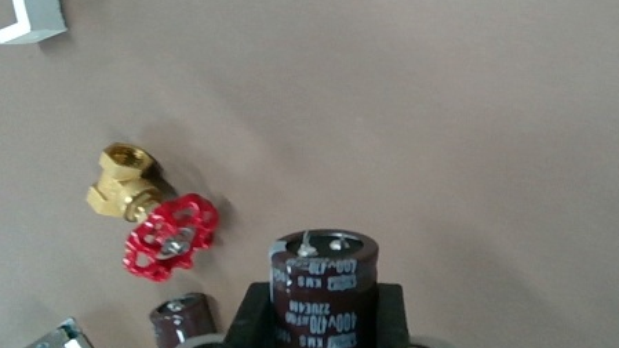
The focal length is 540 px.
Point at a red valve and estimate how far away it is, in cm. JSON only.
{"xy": [161, 245], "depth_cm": 26.1}
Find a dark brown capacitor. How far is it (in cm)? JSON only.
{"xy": [182, 318], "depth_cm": 29.3}
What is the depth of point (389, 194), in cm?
26.1
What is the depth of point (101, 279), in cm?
33.2
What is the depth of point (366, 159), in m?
0.261
